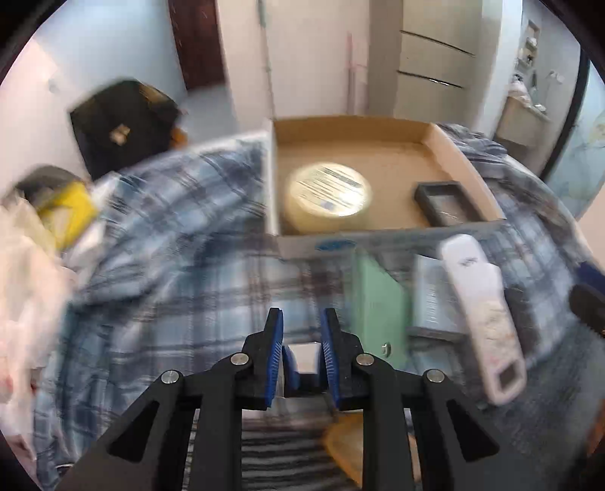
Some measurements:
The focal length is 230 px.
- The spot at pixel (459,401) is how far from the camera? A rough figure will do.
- 5 cm
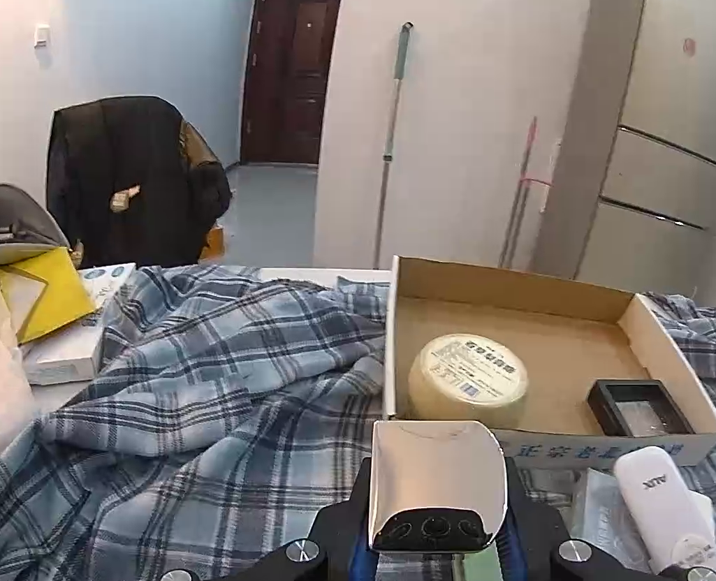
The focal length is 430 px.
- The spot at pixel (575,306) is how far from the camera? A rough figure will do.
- 37 cm
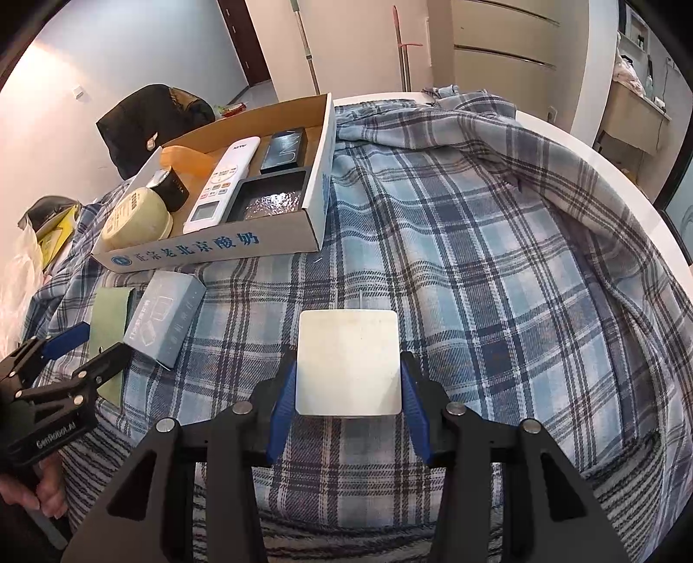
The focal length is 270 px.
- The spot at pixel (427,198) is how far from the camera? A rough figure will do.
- 18 cm
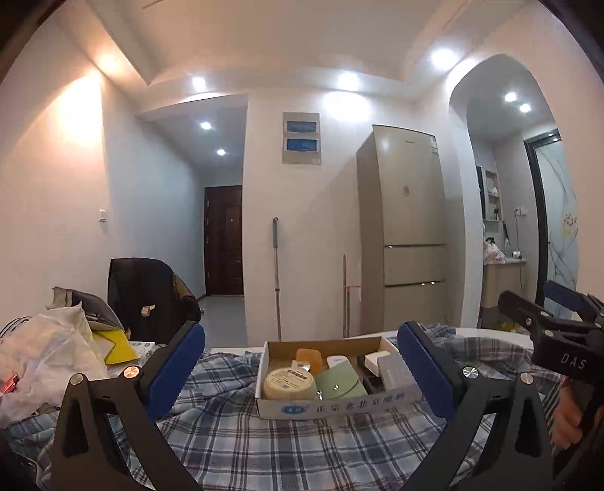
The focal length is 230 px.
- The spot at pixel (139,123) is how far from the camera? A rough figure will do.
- 177 cm
